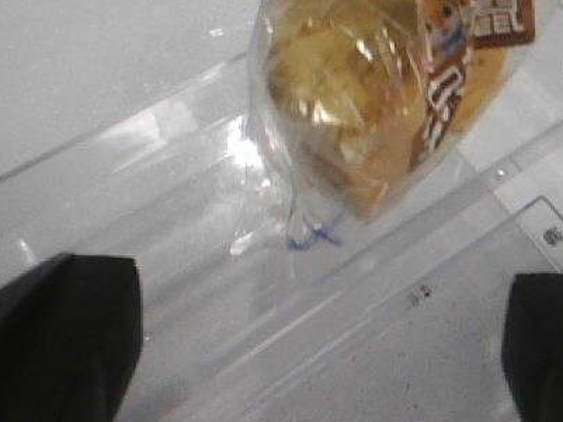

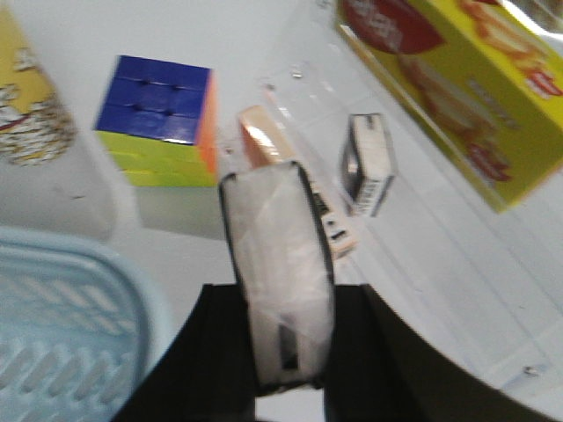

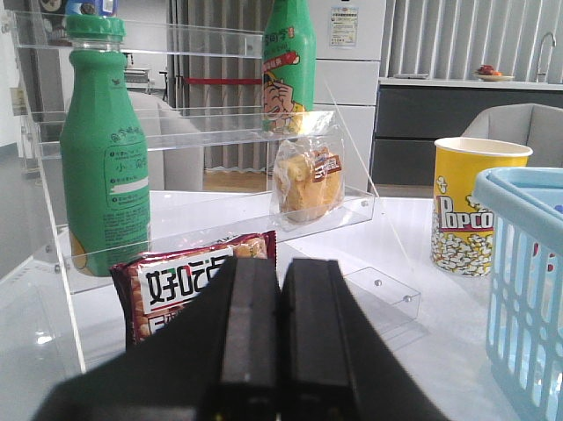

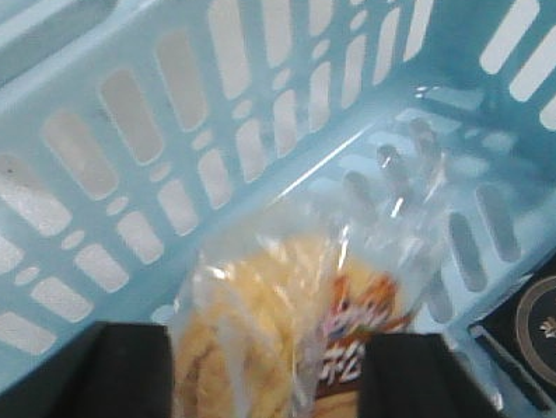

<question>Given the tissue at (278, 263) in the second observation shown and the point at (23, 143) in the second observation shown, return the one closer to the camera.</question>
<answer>The tissue at (278, 263) in the second observation shown</answer>
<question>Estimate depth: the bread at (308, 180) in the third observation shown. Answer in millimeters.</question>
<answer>Approximately 465mm</answer>
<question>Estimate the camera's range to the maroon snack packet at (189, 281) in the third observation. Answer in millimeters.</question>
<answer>Approximately 343mm</answer>
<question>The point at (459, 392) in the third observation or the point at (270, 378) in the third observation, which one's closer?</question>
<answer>The point at (270, 378) in the third observation</answer>
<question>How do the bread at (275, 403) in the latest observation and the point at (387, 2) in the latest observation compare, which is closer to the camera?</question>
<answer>The bread at (275, 403) in the latest observation</answer>
